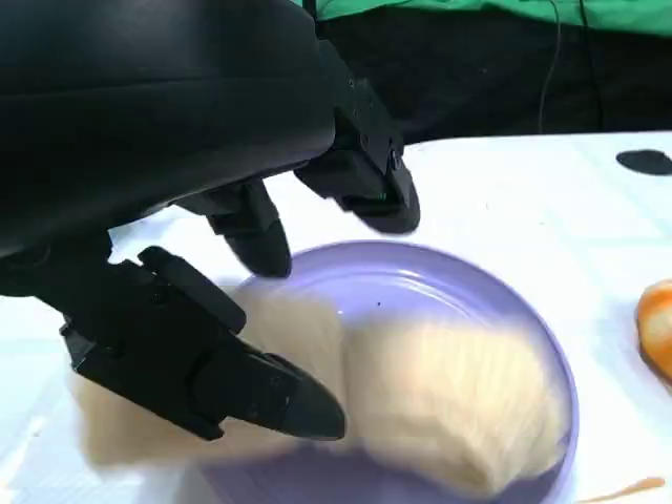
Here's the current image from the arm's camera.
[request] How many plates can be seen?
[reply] There is one plate.
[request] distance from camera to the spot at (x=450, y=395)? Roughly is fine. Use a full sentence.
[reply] In this image, the depth of the spot at (x=450, y=395) is roughly 6 inches.
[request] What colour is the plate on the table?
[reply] The plate is purple.
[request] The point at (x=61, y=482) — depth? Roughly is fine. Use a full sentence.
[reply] From the lens, the point at (x=61, y=482) is about 8 inches away.
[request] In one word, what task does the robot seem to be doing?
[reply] Grasping
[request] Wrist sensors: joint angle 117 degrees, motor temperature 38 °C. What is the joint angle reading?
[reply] 117 degrees
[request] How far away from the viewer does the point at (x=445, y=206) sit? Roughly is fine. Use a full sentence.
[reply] Measured from the camera, the point at (x=445, y=206) is 15 inches away.
